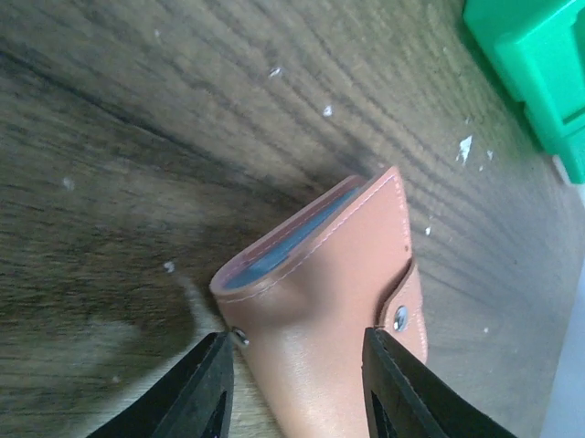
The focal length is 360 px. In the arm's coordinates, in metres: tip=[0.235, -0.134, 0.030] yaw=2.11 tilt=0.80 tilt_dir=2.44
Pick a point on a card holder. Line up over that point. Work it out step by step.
Card holder: at (332, 274)
Spot straight below the gripper: (286, 345)
Gap right in the image ≈ 0.018 m
Gap up in the image ≈ 0.017 m
Image right, in the arm's axes = (cos(yaw), sin(yaw)) = (cos(2.11), sin(2.11)) = (-0.513, 0.858)
Image up, in the arm's axes = (-sin(yaw), cos(yaw)) = (-0.858, -0.513)
Move = gap right × image right + gap up × image up = 0.018 × (-0.513, 0.858) + 0.017 × (-0.858, -0.513) = (-0.024, 0.007) m
New position = tip + move = (0.235, -0.134) + (-0.024, 0.007) = (0.211, -0.127) m
Distance to move = √((-0.024)² + 0.007²) = 0.025 m
Lined up to begin with (within 0.02 m)? 0.025 ≥ 0.02, so no
